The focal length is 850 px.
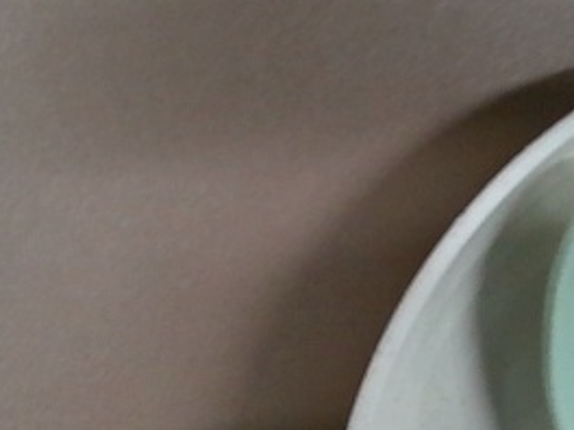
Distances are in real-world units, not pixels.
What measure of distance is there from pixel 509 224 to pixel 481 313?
0.056 ft

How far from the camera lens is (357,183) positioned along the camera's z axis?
15.1 centimetres

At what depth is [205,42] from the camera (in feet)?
0.473

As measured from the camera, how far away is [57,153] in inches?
5.69

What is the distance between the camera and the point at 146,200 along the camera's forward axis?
0.485ft

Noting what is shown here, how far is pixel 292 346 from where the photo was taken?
156 mm

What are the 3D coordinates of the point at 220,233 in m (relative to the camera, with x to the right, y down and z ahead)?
(-0.011, 0.003, 0.150)

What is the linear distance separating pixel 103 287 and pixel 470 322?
0.214 ft

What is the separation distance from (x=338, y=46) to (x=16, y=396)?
0.270 ft

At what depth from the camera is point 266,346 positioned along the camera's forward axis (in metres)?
0.155

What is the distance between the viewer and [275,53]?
146 mm

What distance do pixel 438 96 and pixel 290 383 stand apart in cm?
5.9

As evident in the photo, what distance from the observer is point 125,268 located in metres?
0.149

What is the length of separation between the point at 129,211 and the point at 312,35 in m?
0.043

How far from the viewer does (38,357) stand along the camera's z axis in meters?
0.150

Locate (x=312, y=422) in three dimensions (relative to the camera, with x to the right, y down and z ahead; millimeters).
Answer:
(5, 40, 159)

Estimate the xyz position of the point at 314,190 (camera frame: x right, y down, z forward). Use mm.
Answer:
(5, -4, 151)

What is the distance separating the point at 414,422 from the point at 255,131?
60 millimetres
